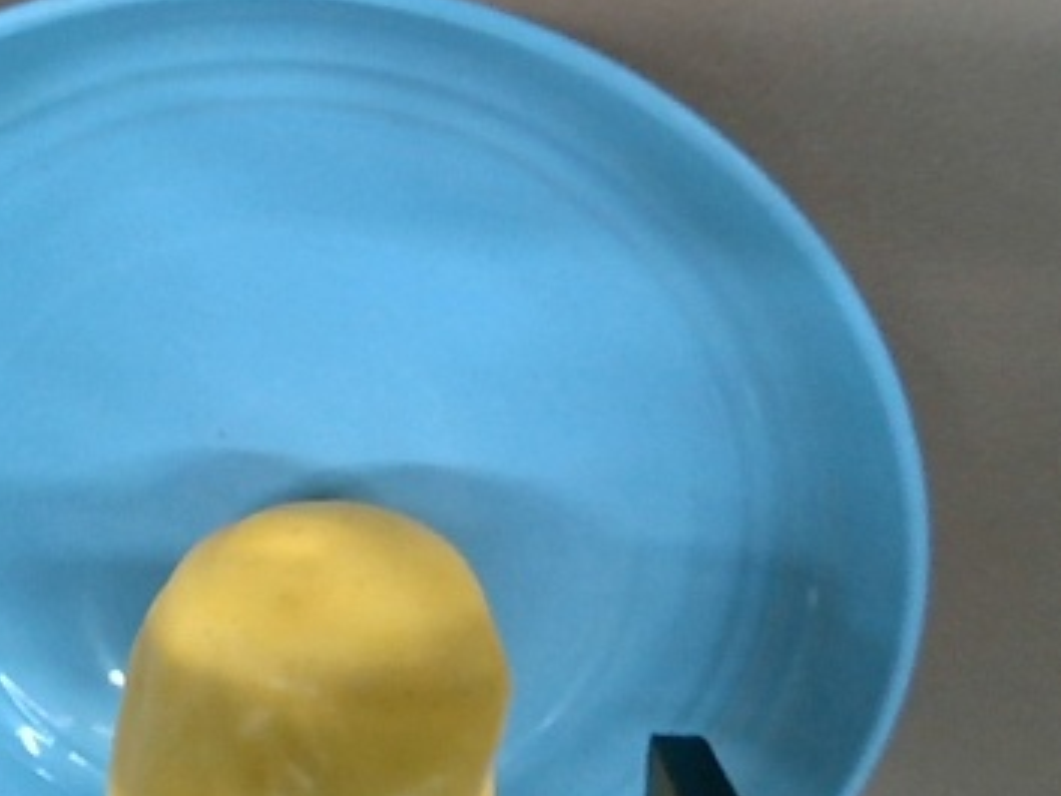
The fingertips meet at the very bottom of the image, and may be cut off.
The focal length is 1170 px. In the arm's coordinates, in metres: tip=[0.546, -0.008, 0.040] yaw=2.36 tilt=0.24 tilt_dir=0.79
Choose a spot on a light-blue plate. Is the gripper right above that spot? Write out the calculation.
Light-blue plate: at (154, 256)
Spot straight below the gripper: (315, 758)
Offset right in the image ≈ -0.025 m
Offset up in the image ≈ 0.063 m
Image right, in the arm's axes = (cos(yaw), sin(yaw)) = (cos(2.36), sin(2.36)) = (-0.710, 0.704)
Image up, in the arm's axes = (-sin(yaw), cos(yaw)) = (-0.704, -0.710)
Move = offset right · image right + offset up · image up = -0.025 · (-0.710, 0.704) + 0.063 · (-0.704, -0.710) = (-0.027, -0.062) m
Goal = tip + move = (0.546, -0.008) + (-0.027, -0.062) = (0.519, -0.070) m
Length of the move = √((-0.027)² + (-0.062)²) = 0.068 m
Lined up (within 0.02 m)? 0.068 ≥ 0.02, so no
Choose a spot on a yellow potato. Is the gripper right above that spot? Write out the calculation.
Yellow potato: at (320, 677)
Spot straight below the gripper: (315, 758)
Offset right in the image ≈ 0.001 m
Offset up in the image ≈ 0.014 m
Image right, in the arm's axes = (cos(yaw), sin(yaw)) = (cos(2.36), sin(2.36)) = (-0.710, 0.704)
Image up, in the arm's axes = (-sin(yaw), cos(yaw)) = (-0.704, -0.710)
Move = offset right · image right + offset up · image up = 0.001 · (-0.710, 0.704) + 0.014 · (-0.704, -0.710) = (-0.011, -0.009) m
Goal = tip + move = (0.546, -0.008) + (-0.011, -0.009) = (0.535, -0.017) m
Length of the move = √((-0.011)² + (-0.009)²) = 0.014 m
Lined up (within 0.02 m)? 0.014 < 0.02, so yes
